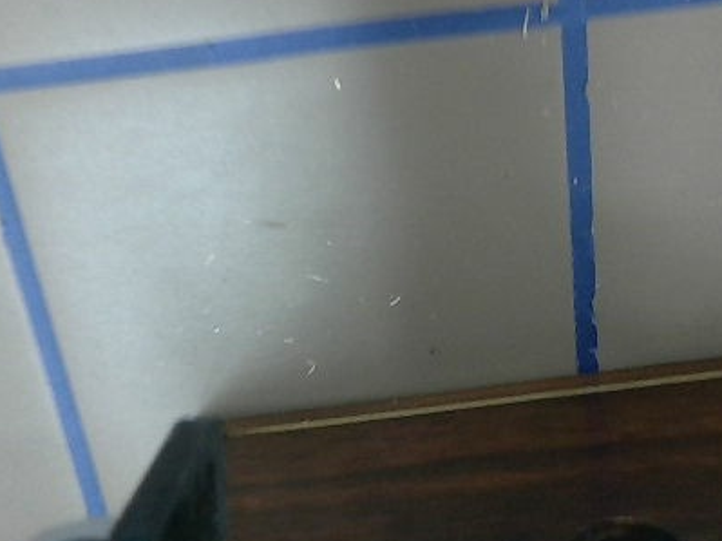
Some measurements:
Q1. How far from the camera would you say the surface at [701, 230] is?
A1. 34.3 centimeters.

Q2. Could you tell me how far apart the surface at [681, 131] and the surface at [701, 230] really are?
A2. I'd say 4.4 centimeters.

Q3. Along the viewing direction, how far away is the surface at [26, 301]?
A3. Close to 37.9 centimeters.

